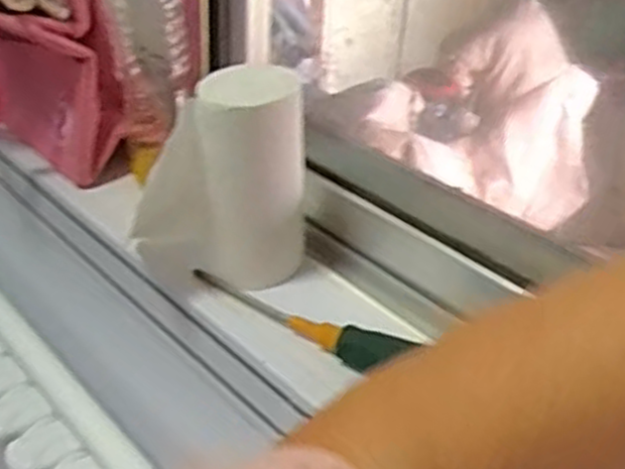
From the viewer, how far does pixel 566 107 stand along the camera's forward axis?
1.905 meters

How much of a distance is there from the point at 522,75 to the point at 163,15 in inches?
55.59

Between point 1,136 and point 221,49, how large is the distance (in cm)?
21.9

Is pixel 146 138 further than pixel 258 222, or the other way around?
pixel 146 138

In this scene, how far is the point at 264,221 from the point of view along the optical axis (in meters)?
0.591

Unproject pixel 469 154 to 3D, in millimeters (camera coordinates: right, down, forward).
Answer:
(376, -192, 1903)

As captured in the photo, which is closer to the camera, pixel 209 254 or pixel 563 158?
pixel 209 254

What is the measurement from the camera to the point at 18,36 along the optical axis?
0.671 meters

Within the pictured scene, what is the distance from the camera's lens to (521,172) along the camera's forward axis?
1.908 metres

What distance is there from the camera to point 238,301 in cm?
58.1

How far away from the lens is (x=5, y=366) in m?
0.873

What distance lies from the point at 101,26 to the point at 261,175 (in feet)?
0.768

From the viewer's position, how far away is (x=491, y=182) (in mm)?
1918

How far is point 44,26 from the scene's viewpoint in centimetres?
66.1

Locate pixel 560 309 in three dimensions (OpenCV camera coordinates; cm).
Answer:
(8.3, 2.5, 26.5)

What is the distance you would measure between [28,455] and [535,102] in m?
1.484

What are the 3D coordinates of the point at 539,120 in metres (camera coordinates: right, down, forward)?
(0.541, -0.272, 1.900)

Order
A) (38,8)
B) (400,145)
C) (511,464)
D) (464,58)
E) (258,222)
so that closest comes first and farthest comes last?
(511,464) → (258,222) → (38,8) → (400,145) → (464,58)

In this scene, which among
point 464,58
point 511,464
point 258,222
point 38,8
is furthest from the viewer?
point 464,58

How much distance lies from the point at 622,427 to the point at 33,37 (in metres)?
0.586

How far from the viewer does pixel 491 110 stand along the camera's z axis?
1894mm

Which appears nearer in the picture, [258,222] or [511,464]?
[511,464]

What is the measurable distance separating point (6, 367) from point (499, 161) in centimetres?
134.1
